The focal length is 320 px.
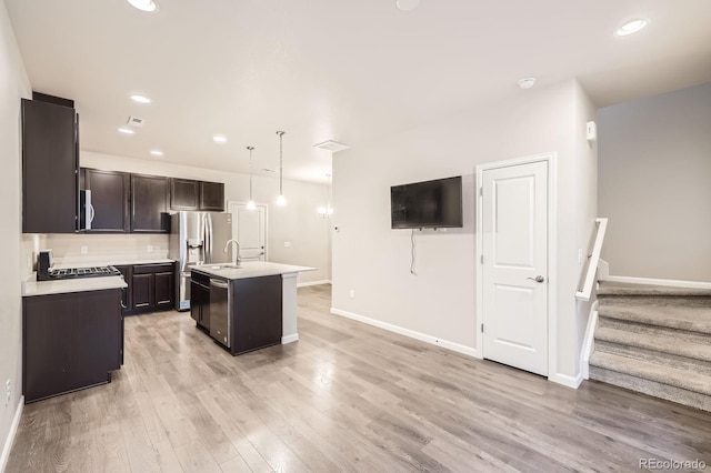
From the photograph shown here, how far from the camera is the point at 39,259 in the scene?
11.2 feet

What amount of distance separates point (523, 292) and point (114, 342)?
400 cm

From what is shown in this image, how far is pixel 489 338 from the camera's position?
3.43 m

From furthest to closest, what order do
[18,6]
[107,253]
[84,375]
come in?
[107,253] > [84,375] > [18,6]

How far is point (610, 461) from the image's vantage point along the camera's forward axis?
1930 mm

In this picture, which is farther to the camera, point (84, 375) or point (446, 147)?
point (446, 147)

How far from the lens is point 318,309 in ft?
19.2

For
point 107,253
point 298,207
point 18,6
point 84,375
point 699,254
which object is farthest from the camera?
point 298,207

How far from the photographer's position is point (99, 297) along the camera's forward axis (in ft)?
9.50

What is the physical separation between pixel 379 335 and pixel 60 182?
3744mm

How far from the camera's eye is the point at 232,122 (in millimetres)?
3996

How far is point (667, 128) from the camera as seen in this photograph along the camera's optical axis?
3.97 meters

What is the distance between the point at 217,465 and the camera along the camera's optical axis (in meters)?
1.89

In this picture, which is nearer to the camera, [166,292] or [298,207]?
[166,292]

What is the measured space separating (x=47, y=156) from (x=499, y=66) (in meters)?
3.89

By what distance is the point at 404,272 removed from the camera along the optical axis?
4.30 m

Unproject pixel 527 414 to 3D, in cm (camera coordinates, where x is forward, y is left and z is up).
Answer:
(243, -132, -137)

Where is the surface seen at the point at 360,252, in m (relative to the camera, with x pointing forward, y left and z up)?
(4.97, -0.08, -0.25)

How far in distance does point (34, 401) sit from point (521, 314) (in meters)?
4.40

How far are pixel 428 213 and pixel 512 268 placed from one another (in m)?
1.09

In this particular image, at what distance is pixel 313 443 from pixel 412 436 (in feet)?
2.21

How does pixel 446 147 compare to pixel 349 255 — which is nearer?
pixel 446 147

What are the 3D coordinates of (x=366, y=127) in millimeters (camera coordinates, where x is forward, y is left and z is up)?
(4168, -140, 1447)
